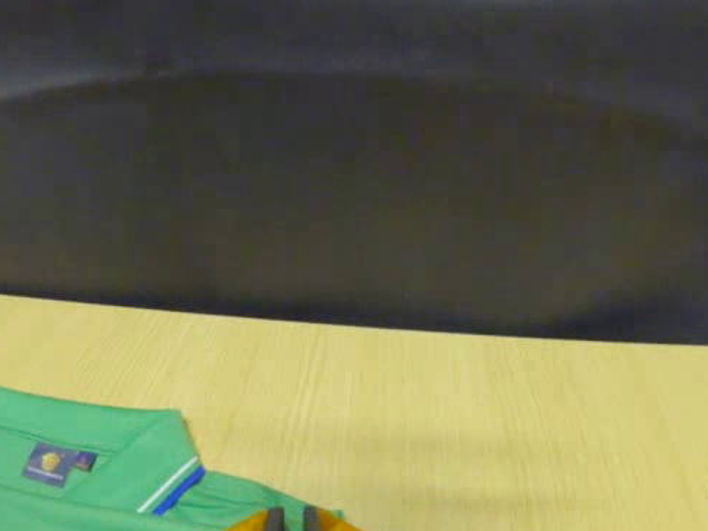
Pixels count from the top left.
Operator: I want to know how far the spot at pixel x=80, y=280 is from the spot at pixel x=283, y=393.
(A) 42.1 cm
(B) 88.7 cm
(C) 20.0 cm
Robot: C
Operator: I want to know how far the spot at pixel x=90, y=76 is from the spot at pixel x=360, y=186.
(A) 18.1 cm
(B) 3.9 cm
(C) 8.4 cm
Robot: A
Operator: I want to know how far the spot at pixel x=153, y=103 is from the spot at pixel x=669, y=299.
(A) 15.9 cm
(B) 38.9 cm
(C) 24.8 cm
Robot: B
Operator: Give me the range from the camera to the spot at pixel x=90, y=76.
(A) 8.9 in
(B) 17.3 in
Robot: A
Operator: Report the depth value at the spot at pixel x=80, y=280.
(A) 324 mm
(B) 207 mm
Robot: A
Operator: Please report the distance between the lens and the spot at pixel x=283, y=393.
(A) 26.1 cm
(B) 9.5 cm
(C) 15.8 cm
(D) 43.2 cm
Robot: A
